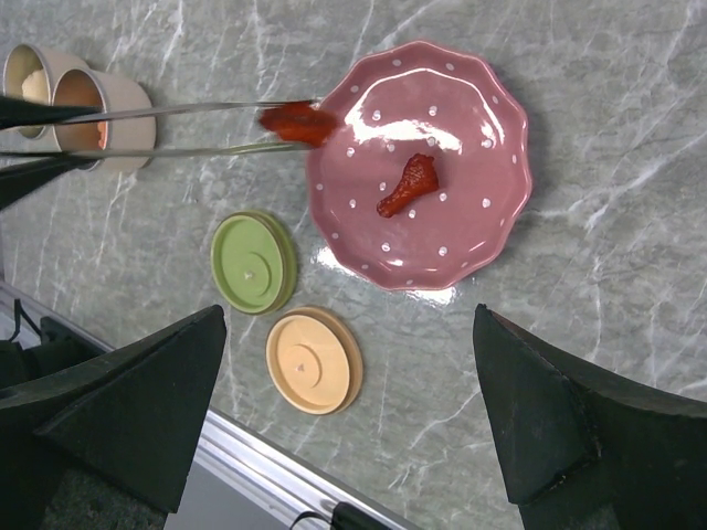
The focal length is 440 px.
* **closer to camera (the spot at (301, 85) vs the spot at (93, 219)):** spot at (301, 85)
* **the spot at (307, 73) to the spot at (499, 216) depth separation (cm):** 8
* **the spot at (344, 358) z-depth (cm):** 42
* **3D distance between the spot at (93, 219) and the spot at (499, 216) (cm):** 58
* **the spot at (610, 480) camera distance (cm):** 7
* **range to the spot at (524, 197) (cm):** 30
